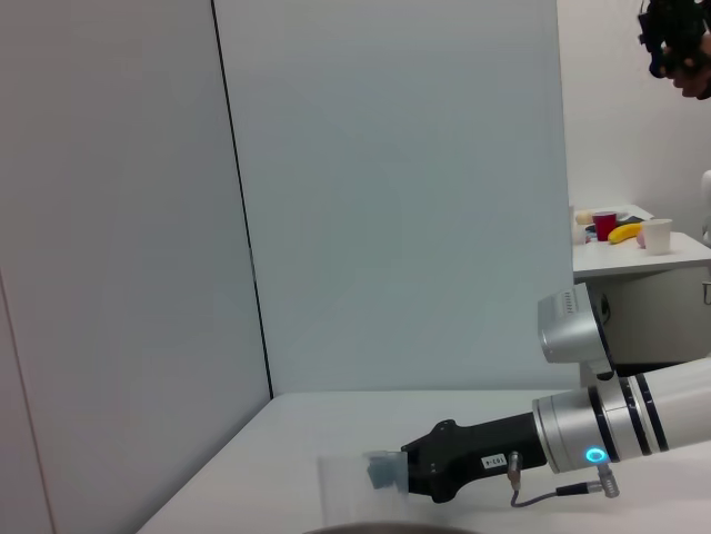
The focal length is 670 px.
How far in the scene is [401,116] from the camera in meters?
0.795

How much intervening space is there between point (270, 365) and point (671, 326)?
4.053ft

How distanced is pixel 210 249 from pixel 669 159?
2.010m

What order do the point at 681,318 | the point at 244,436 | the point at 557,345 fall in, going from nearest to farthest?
the point at 557,345 → the point at 244,436 → the point at 681,318

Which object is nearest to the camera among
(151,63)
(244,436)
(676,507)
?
(676,507)

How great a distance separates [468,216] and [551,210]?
0.094 meters

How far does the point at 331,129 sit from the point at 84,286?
1.201 feet

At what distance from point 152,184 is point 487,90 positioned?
381mm

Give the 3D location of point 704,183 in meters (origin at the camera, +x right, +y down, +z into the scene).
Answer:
(1.203, -0.293, 2.307)

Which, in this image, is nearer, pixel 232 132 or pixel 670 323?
pixel 232 132

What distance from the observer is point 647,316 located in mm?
1741

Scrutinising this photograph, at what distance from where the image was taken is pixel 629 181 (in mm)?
2362

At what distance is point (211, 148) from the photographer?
0.794 m

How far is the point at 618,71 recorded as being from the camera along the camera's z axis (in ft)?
7.547

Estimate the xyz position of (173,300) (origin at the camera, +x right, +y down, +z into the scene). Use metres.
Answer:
(-0.180, 0.032, 0.702)

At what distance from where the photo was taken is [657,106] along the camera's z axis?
7.515ft

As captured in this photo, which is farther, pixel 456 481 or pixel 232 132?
pixel 232 132

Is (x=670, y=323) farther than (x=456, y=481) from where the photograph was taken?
Yes

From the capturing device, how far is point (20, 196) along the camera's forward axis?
512 mm

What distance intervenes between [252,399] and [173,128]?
351mm

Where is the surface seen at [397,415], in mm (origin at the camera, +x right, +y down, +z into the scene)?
(58, 172, 796)

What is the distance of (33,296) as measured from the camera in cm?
51.9

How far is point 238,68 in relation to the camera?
0.827m
